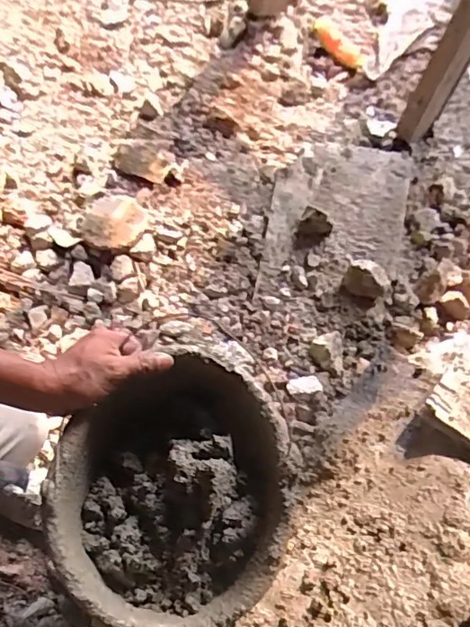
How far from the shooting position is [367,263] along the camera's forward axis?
848mm

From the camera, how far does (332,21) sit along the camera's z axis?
3.718 feet

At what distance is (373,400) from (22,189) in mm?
640

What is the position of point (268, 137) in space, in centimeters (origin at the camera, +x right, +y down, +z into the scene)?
(4.4, -24.3, 98.8)

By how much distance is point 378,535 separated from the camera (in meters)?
0.650

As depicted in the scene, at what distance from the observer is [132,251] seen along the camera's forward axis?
2.791ft

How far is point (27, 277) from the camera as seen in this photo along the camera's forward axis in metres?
0.829

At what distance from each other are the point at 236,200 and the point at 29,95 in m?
0.401

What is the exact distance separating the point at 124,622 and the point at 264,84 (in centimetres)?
91.1

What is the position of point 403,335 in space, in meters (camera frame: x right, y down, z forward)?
(0.246, 0.054, 0.822)

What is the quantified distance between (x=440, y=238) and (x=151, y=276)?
45.4 centimetres

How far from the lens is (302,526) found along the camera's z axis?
26.07 inches

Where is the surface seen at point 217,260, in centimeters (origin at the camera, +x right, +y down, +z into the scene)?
(-3.4, -5.4, 86.2)

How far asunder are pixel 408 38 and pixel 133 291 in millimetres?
648

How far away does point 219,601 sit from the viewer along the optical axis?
484 millimetres

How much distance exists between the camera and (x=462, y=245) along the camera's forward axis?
2.972ft

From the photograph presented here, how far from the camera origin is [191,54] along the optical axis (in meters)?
1.086
